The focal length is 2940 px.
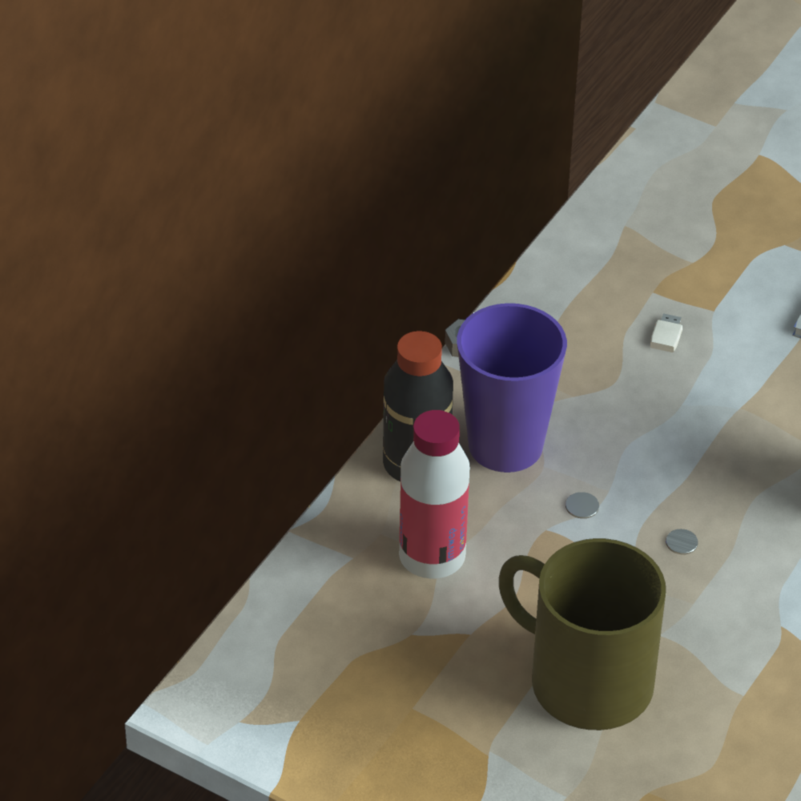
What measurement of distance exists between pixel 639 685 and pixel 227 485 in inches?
33.64

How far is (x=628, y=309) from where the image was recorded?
7.168ft

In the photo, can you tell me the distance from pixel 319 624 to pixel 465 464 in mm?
147

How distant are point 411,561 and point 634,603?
16.4 centimetres

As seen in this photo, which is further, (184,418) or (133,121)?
(184,418)

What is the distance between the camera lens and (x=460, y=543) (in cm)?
198.8

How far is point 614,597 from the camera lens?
6.338 ft

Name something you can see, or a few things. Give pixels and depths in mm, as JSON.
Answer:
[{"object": "mug", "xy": [583, 658], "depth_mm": 1861}, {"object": "bottle", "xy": [434, 498], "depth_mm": 1941}]

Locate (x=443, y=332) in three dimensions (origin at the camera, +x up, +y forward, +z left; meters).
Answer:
(0.069, 3.019, -0.044)

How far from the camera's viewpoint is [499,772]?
1.886m

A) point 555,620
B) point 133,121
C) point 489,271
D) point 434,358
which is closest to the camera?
point 555,620

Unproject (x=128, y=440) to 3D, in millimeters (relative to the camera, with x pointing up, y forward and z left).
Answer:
(-34, 2463, 228)

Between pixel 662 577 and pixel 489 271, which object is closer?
pixel 662 577

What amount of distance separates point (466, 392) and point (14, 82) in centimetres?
38.9

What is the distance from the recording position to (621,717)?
1.907 m

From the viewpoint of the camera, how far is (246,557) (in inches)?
109.79

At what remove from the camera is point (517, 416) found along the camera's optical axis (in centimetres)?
201.8

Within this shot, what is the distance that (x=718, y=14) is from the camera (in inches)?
136.79
